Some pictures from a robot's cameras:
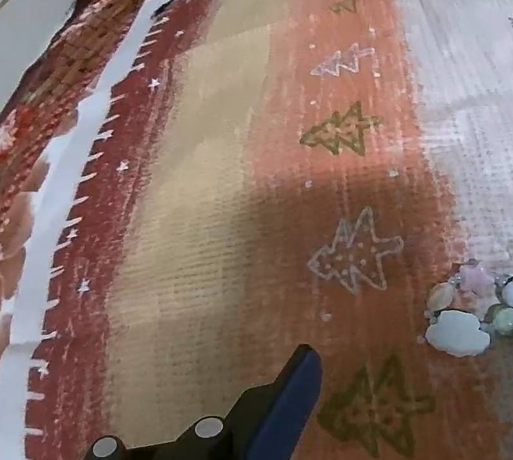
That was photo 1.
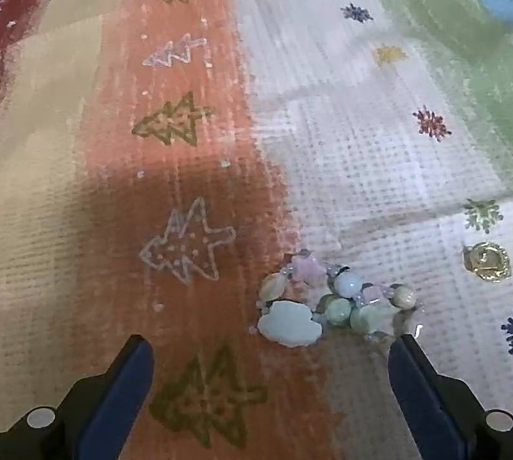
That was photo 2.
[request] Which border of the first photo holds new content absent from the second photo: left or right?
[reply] left
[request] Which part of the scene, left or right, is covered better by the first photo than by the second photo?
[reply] left
